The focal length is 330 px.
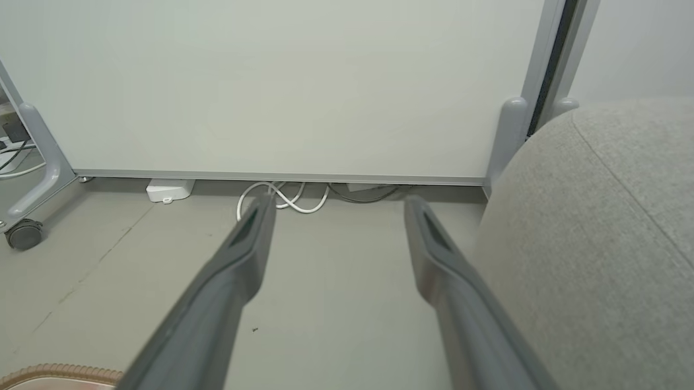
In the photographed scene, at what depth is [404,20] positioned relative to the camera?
1.575 ft

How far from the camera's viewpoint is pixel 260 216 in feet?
0.310

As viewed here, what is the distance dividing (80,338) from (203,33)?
523 mm

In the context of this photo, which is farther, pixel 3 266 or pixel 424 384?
pixel 3 266

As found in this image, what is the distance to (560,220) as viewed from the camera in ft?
0.713

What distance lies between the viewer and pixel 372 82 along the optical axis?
54.3 centimetres

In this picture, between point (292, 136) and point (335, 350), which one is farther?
point (292, 136)

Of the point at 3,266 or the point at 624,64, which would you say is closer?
the point at 624,64

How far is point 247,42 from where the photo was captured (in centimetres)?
52.2

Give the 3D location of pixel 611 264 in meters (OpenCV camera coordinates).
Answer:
(0.140, 0.037, 0.169)

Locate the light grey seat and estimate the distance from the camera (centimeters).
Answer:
[649,250], 15.7 centimeters

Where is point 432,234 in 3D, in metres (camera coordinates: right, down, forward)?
(0.024, 0.011, 0.091)

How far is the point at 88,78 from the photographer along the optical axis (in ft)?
1.929

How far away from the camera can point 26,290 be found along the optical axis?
0.555 metres

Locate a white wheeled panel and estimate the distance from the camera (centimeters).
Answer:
(253,66), 54.5 centimeters

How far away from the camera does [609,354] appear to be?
0.498 feet

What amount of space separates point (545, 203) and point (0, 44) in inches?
36.11

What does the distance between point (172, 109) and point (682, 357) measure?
0.719m

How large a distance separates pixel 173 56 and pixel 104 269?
414mm
